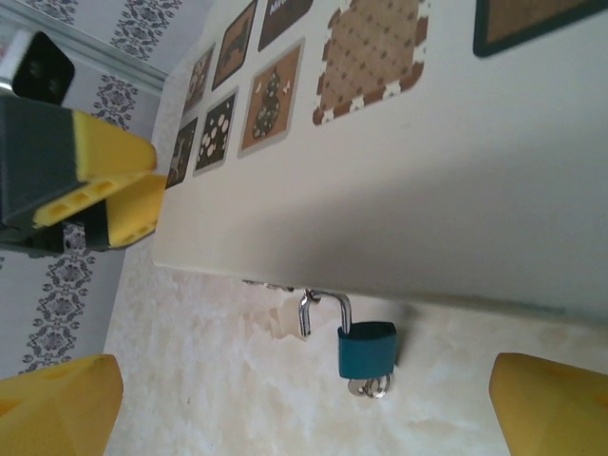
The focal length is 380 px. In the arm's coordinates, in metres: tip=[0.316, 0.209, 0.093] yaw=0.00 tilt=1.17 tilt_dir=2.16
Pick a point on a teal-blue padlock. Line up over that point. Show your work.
Teal-blue padlock: at (366, 342)
Spot straight below the gripper: (479, 380)
Offset right in the picture ≈ -0.029 m
Offset up in the picture ≈ 0.015 m
Picture right, in the arm's axes = (cos(yaw), sin(yaw)) = (cos(0.00), sin(0.00)) = (1.000, 0.000)
Picture up, in the arm's axes = (-sin(yaw), cos(yaw)) = (0.000, 1.000)
Move = offset right * picture right + offset up * picture up = -0.029 * (1.000, 0.000) + 0.015 * (0.000, 1.000) = (-0.029, 0.015) m
New position = tip + move = (0.316, 0.209) + (-0.029, 0.015) = (0.287, 0.224) m
Length of the move = sqrt((-0.029)^2 + 0.015^2) = 0.033 m
Lined up already (within 0.02 m)? 0.033 >= 0.02, so no
